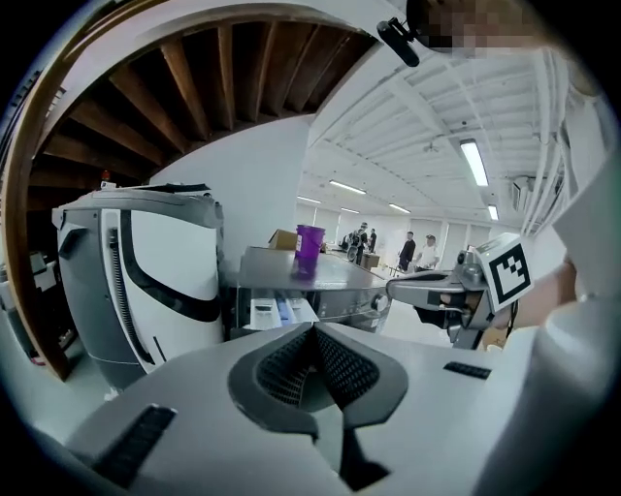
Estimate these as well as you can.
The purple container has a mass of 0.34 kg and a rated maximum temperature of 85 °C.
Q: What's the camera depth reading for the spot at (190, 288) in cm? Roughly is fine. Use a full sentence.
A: The spot at (190, 288) has a depth from the camera of 41 cm.
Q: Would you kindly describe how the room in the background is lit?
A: It is brightly lit by long white light fixtures on the ceiling.
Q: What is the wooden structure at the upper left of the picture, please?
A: A staircase seen from below.
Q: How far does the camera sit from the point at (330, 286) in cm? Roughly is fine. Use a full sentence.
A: The camera depth at the point at (330, 286) is 45 cm.
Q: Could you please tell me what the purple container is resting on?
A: The purple container is resting on a grey table.
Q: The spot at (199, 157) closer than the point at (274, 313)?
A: no
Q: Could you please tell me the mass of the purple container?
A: 0.34 kg
